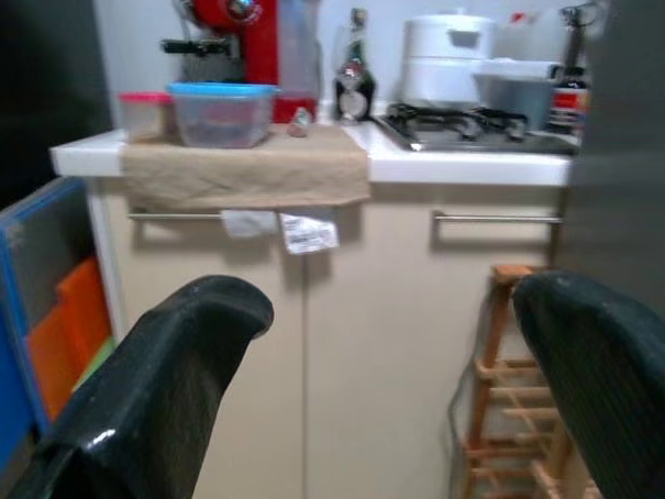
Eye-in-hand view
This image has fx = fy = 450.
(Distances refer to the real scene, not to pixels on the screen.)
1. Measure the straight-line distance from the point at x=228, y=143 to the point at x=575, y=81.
73.0 cm
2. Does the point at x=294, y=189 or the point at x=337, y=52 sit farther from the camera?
The point at x=337, y=52
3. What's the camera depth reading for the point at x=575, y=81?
91.0 cm
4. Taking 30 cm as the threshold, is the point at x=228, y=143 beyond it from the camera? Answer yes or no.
Yes
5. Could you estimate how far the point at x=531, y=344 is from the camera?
9.7 cm
